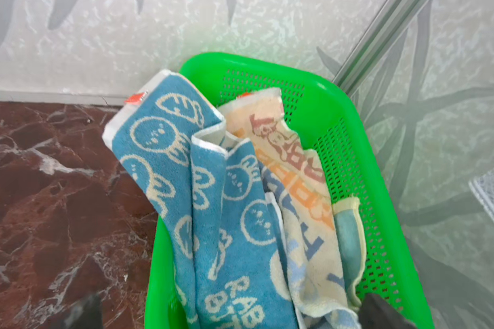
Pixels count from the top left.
Quick check: is the gripper on the right side of the green basket at <374, 175>? Write 1 for yes and 0 for no. -> 0
How should the gripper move laterally to back off from the striped towel at <295, 165>: to the right or to the left? -> left
In the camera's frame, what displacement brings the blue rabbit towel at <229, 225> to where the striped towel at <295, 165> is? Give left/right, up/down and forward/back. In cm, please. -> right by 10.5 cm, up by 6.0 cm, forward by 11.2 cm
